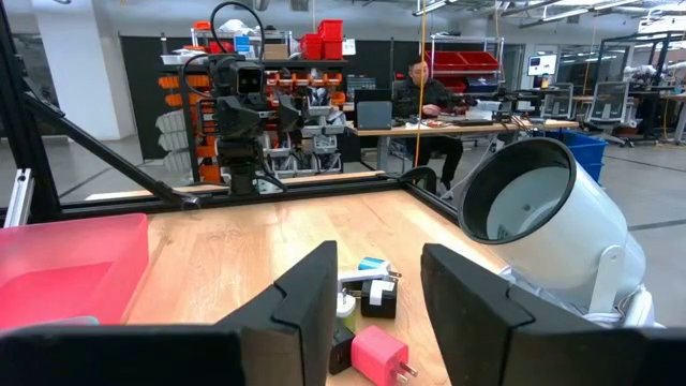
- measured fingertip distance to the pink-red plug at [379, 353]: 207 millimeters.
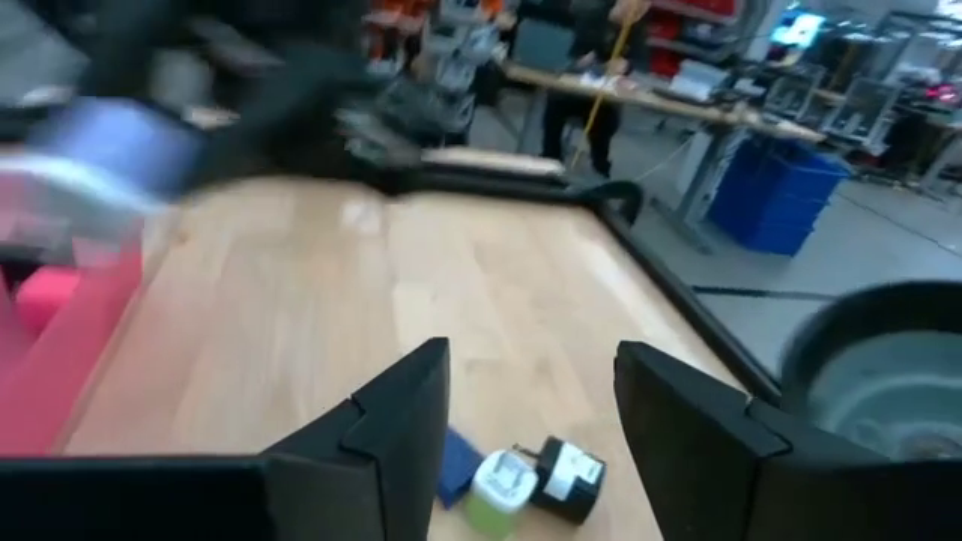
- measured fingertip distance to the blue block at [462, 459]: 197 millimeters.
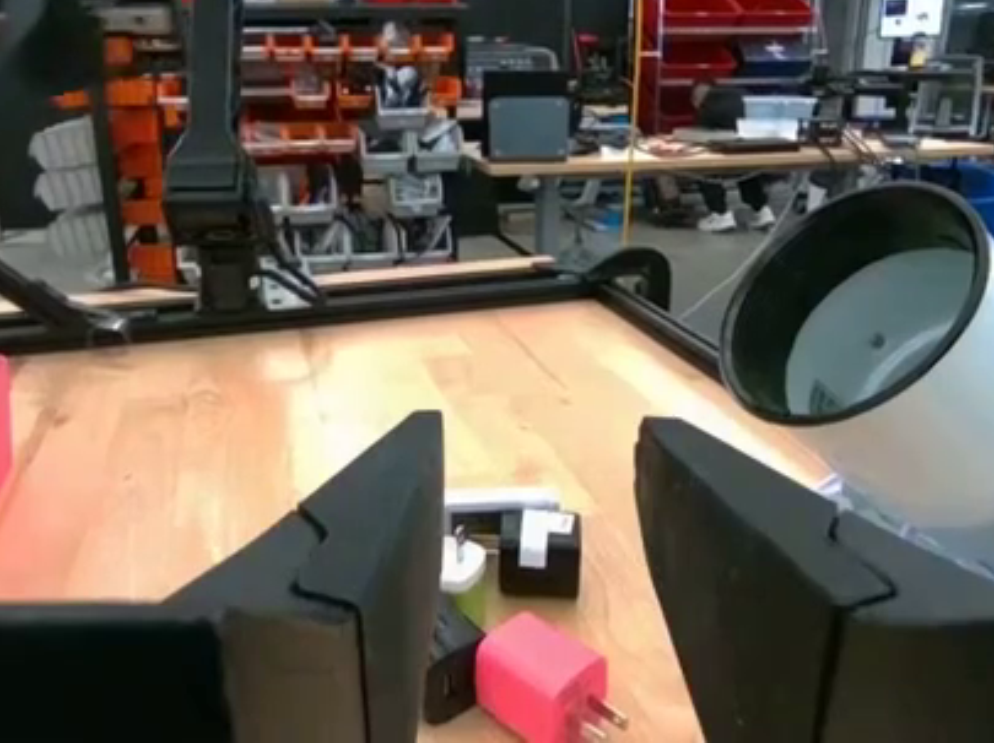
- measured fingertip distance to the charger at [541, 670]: 209 millimeters.
